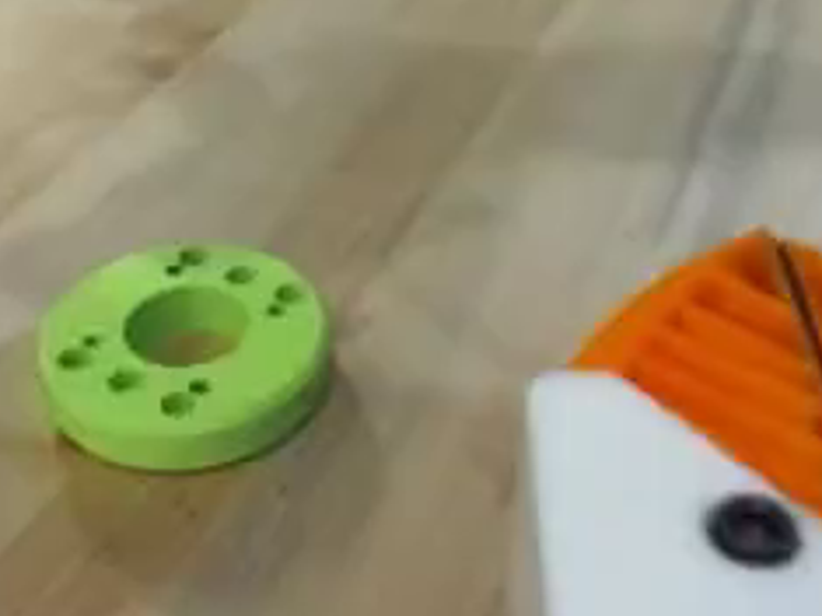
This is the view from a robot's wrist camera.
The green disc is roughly 8.5 centimetres across.
